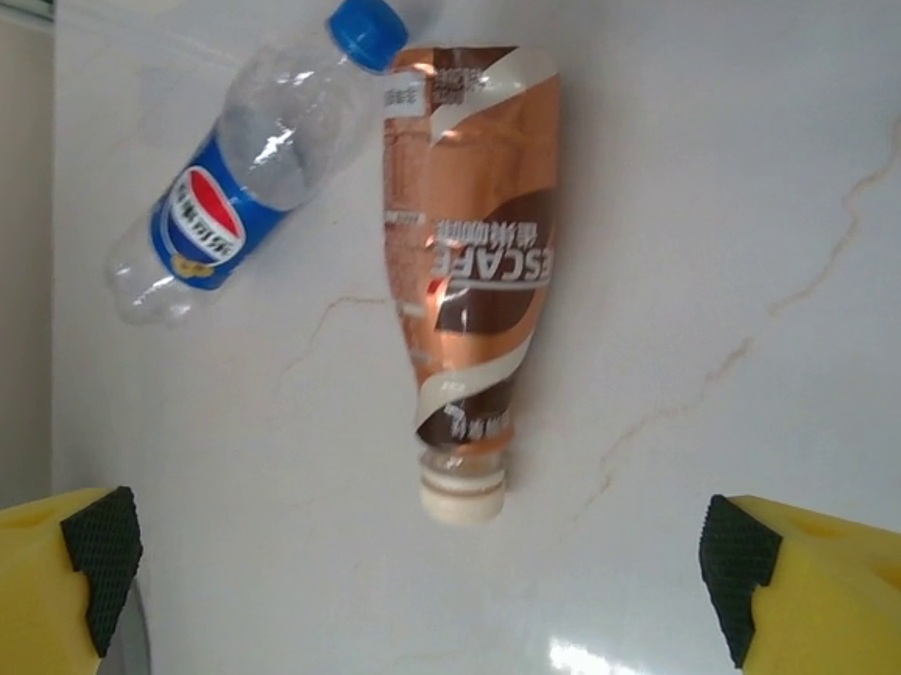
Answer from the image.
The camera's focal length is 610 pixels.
- A scanner reads this picture one horizontal line at a time, beginning with the bottom line. Which of the white cap @ (x=454, y=499) or the blue-labelled bottle @ (x=301, y=105) does it reach first?
- The white cap.
- Would the blue-labelled bottle @ (x=301, y=105) sit on the right once the photo is rotated through 180 degrees?
- Yes.
- A person stands across from the camera looking straight at it. To that person, is the blue-labelled bottle @ (x=301, y=105) on the left or right side of the white cap @ (x=454, y=499)?
- Right.
